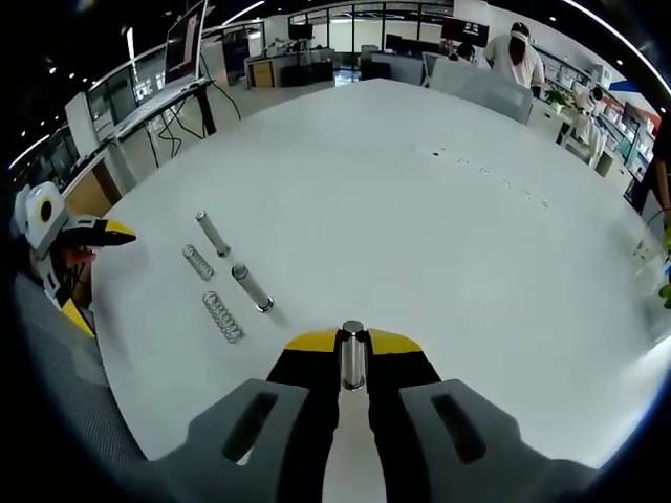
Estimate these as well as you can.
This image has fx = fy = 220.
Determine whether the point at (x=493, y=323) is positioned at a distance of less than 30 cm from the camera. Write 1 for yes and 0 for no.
1

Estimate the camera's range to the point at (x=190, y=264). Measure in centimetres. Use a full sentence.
From where the picture was taken, the point at (x=190, y=264) is about 20.7 cm away.

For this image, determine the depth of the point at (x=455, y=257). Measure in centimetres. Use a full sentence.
The point at (x=455, y=257) has a depth from the camera of 21.1 cm.

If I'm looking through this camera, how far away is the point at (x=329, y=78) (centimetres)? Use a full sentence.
In this image, the depth of the point at (x=329, y=78) is roughly 346.7 cm.

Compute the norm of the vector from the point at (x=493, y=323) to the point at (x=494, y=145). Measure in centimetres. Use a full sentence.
In the real scene, the point at (x=493, y=323) and the point at (x=494, y=145) are separated by 49.8 cm, point to point.

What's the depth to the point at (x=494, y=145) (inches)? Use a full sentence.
The camera sees the point at (x=494, y=145) at a depth of 17.3 in.

